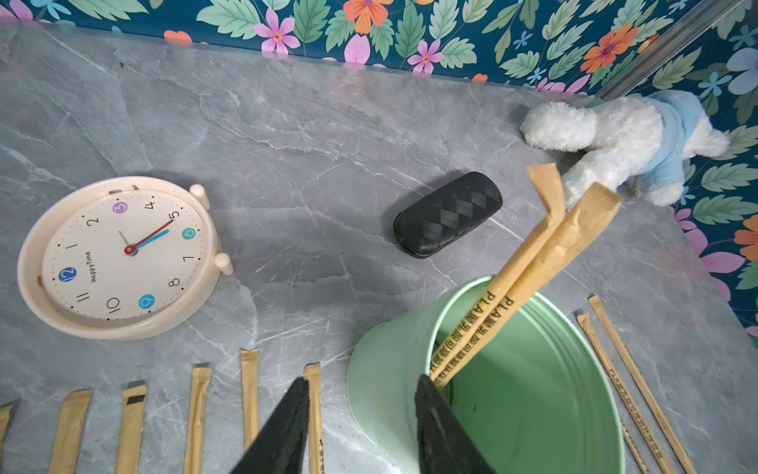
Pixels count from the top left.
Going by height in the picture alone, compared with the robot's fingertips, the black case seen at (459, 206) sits higher.
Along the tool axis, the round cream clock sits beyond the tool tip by 11.5 cm.
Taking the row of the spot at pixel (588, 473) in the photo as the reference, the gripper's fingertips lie above it.
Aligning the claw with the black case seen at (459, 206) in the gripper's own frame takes 10.9 cm right and 2.2 cm down.
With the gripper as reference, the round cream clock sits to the left.
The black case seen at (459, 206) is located 25.6 cm from the end effector's fingertips.
